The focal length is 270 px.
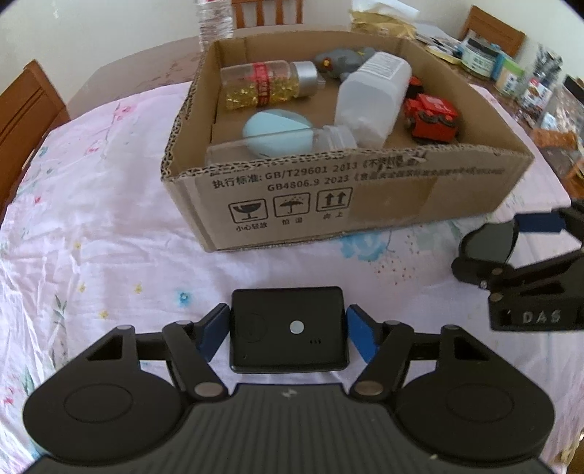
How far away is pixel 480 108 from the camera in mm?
177

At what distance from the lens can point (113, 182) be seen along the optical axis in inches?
8.49

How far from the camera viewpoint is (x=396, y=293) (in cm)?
16.8

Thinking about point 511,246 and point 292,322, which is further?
point 511,246

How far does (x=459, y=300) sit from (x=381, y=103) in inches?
5.91

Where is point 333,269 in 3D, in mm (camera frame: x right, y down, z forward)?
(29, 16, 177)

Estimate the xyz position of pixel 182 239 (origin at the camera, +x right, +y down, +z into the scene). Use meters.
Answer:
(-0.078, -0.005, 0.187)

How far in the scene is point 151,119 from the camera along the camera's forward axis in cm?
26.6

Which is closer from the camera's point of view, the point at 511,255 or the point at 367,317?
the point at 367,317

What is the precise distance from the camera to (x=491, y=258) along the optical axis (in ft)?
0.528

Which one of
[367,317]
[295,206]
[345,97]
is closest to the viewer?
[367,317]

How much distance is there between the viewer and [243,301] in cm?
15.0

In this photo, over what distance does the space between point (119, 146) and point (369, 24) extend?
1.516 ft

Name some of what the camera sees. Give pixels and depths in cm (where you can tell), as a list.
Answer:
- open cardboard box (292, 204): 14.7 cm
- clear jar (274, 145)
- white plastic bottle (372, 98): 16.3 cm

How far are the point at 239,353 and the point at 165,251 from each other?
95 mm

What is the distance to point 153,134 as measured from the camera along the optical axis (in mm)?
251

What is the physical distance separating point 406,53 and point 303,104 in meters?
0.175

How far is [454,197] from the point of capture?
161mm
